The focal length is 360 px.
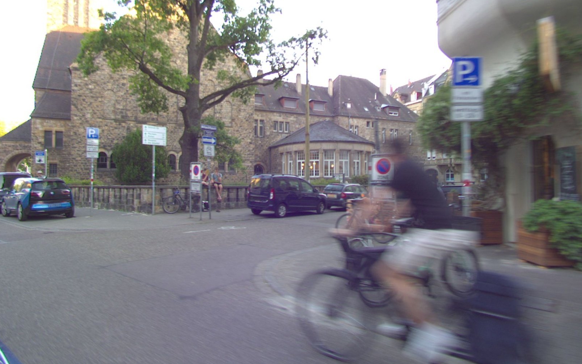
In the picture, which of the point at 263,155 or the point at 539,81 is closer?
the point at 539,81

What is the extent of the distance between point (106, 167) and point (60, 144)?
492 cm

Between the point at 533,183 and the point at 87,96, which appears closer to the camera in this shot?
the point at 533,183

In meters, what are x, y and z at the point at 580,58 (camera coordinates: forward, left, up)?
(5.74, -4.57, 1.91)

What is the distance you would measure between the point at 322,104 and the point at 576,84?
38.6 meters

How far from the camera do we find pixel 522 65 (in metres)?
5.91

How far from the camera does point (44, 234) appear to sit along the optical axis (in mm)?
9990

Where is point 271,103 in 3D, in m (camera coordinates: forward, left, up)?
(41.29, 2.27, 8.82)

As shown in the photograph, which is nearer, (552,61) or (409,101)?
(552,61)

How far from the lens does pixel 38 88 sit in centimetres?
3605

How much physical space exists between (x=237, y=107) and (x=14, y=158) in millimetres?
34963

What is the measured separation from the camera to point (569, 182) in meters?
7.50

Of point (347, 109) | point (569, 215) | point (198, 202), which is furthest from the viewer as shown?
point (347, 109)

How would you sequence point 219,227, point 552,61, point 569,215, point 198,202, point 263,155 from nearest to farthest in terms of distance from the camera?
point 552,61
point 569,215
point 219,227
point 198,202
point 263,155

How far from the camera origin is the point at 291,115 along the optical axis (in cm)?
4120

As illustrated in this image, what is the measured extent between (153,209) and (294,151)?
2172cm

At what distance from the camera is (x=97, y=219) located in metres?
13.2

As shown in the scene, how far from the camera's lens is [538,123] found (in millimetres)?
5904

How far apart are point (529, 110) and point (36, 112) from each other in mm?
37061

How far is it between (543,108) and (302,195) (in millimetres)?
10988

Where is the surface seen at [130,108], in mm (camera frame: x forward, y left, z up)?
(31757, 14347, 6416)

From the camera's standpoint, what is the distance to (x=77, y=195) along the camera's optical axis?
62.8ft

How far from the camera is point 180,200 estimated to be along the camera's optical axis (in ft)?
50.8
